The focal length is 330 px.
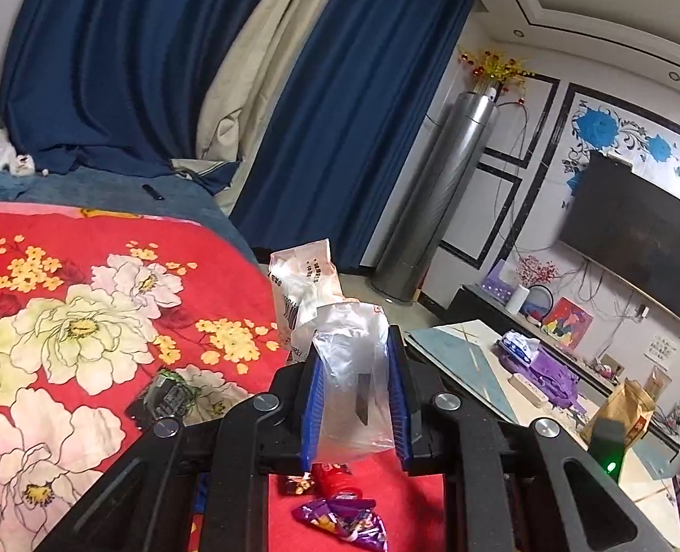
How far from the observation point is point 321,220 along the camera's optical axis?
7.329 ft

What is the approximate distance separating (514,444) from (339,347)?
65 millimetres

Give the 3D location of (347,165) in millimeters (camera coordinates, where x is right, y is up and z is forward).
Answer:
(45, 736, 2104)

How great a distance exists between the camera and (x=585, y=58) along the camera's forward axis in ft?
5.537

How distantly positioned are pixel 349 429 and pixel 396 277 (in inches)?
98.35

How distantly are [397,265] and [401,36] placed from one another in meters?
1.726

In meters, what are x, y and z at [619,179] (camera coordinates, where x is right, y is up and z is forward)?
(1.917, 0.646, 1.565)

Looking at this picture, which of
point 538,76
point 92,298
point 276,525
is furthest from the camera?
point 538,76

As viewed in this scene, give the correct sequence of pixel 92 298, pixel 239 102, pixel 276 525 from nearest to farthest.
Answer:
pixel 276 525
pixel 92 298
pixel 239 102

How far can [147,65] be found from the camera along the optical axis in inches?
43.44

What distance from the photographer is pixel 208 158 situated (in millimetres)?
1459

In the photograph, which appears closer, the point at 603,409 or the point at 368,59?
the point at 603,409

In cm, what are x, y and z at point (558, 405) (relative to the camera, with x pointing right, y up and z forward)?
(78.5, -48.0, 92.6)

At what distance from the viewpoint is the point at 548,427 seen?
0.207 feet

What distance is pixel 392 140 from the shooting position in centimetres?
215.1

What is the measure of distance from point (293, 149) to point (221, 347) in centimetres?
167.3

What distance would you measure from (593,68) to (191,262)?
10.079 ft

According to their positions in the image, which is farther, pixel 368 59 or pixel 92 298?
pixel 368 59

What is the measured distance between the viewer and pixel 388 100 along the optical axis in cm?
198.0

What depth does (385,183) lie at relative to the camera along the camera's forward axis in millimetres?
2316

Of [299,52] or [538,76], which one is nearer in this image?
[299,52]

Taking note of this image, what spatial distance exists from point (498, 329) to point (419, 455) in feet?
6.811

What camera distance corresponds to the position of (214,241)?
2.076ft
